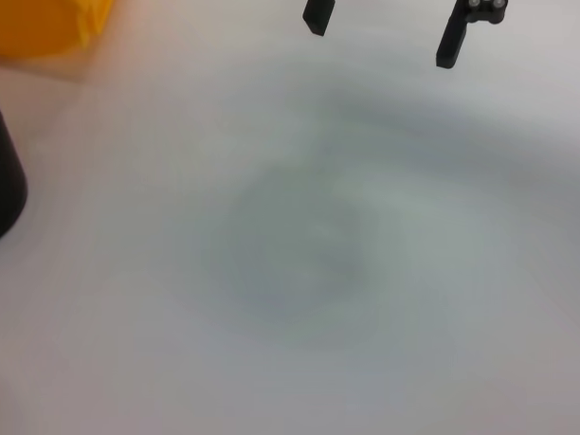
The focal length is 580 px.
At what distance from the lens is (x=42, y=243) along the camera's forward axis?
0.984 ft

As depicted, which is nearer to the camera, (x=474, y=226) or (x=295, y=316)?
(x=295, y=316)

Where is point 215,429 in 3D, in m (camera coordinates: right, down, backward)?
(-0.034, 0.098, -0.268)

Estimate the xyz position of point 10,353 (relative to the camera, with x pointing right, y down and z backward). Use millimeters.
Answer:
(-130, 63, -270)

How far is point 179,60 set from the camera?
0.38 meters

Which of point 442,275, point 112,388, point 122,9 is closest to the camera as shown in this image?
point 112,388

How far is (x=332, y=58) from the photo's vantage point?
0.41m

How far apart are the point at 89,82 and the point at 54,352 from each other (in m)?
0.17

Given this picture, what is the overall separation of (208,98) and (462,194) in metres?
0.17

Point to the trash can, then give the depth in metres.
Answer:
(33, 20), 0.323 metres

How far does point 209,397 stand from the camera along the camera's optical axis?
27.5 cm

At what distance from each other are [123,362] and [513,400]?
0.20 metres

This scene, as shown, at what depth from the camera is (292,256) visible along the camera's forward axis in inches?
12.65

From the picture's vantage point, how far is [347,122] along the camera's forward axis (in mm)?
379

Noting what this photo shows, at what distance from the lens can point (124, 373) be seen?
0.27 metres

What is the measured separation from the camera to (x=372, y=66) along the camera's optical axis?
410 millimetres

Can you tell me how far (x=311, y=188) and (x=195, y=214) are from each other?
7.2cm

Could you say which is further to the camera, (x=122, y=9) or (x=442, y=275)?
(x=122, y=9)
